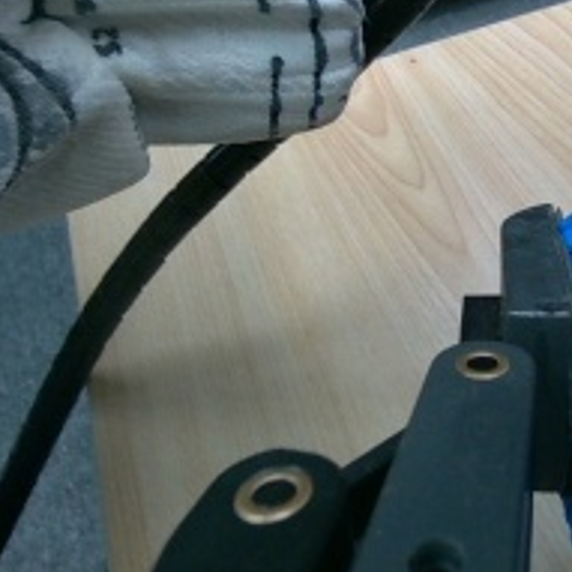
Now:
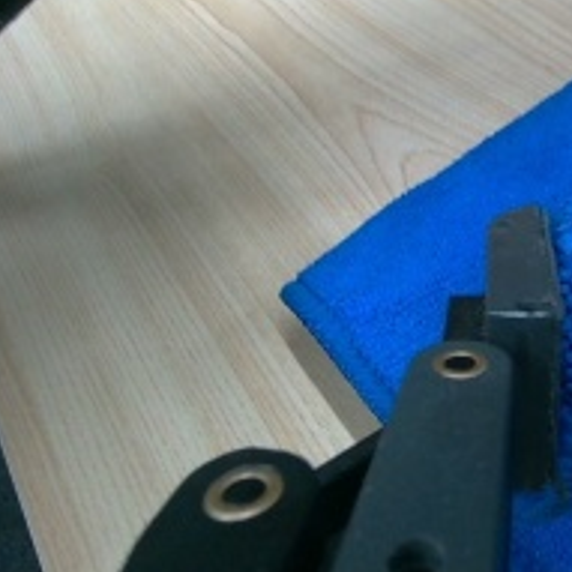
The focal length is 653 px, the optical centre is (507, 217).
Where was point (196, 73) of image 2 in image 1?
hidden
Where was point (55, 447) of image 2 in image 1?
out of view
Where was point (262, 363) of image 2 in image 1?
out of view
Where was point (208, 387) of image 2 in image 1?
out of view
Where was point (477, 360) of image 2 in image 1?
on the gripper
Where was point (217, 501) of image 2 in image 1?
on the gripper
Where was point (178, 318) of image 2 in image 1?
out of view
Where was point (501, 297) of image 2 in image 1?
on the gripper
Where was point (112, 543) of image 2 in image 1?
out of view
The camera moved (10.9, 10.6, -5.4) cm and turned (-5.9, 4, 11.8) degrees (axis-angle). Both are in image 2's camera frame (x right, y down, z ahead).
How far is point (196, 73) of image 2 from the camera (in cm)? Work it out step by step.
Same point in image 1: hidden, so can't triangulate
Depth ~ 24.2 cm
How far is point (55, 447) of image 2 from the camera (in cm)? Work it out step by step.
Same point in image 1: out of view, so can't triangulate
Depth ~ 15.7 cm
